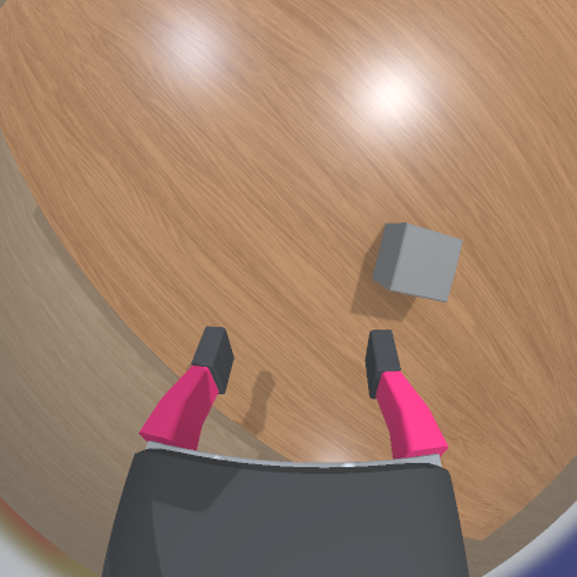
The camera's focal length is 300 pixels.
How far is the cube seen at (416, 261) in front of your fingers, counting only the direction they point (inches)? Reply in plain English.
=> The axial distance from the jaws to the cube seen at (416, 261) is 3.7 in.
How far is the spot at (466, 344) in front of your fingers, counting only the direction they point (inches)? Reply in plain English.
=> The axial distance from the jaws to the spot at (466, 344) is 4.2 in.
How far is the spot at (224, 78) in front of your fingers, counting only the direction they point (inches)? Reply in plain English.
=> The axial distance from the jaws to the spot at (224, 78) is 7.8 in.
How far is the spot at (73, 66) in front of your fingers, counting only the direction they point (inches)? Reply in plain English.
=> The axial distance from the jaws to the spot at (73, 66) is 8.0 in.
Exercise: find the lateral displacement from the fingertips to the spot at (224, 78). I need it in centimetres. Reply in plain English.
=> The arm's lateral step to align the jaws with the spot at (224, 78) is 8.0 cm left.
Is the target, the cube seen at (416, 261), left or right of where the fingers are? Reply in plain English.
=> The lateral correction needed for the cube seen at (416, 261) is to the right.
